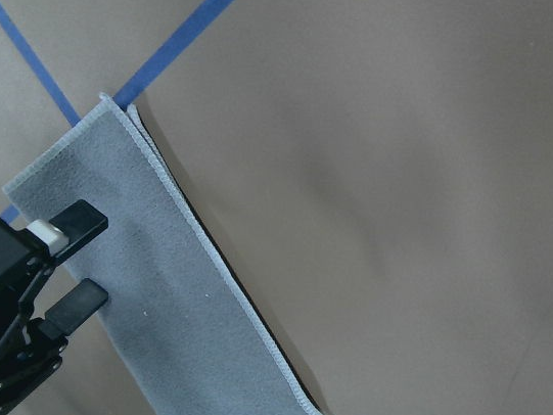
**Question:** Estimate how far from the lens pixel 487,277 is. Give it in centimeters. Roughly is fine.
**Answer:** 23 centimeters

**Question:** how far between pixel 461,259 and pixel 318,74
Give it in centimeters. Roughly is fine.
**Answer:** 11 centimeters

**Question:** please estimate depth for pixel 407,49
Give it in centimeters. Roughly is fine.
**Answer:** 21 centimeters

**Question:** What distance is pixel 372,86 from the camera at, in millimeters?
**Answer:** 218 millimeters

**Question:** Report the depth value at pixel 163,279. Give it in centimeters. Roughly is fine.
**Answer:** 31 centimeters

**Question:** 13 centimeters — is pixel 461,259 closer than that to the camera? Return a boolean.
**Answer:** false

